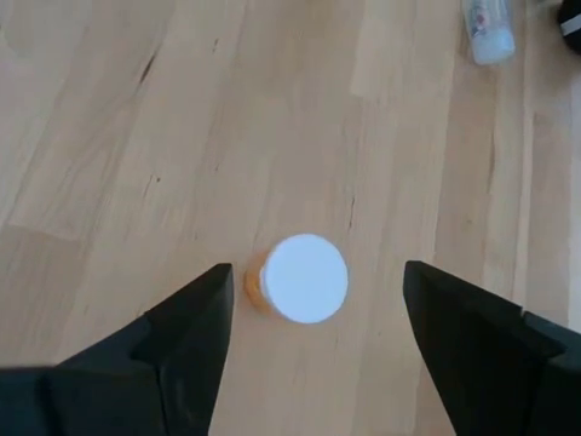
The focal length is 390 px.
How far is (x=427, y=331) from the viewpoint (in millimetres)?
94

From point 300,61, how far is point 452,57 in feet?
0.493

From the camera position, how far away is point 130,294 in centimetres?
23.3

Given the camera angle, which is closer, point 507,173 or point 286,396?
point 286,396

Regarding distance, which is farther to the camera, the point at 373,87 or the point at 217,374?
the point at 373,87

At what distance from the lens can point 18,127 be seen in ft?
0.756

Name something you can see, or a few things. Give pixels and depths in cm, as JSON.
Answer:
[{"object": "white cap", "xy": [304, 279], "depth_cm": 20.1}]

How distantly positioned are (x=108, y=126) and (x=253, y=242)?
0.391ft

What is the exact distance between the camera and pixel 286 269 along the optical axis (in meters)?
0.199

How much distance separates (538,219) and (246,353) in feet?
0.922

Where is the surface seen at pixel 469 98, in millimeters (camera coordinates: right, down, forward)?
(160, -107, 352)

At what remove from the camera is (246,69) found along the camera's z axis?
0.286 metres

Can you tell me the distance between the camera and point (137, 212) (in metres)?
0.243

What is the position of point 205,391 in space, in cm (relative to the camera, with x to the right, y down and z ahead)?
(-1.8, 3.6, 8.1)

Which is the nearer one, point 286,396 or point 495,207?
point 286,396

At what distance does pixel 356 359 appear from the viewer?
0.887ft

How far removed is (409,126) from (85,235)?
25.4 cm

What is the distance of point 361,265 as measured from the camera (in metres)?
0.285
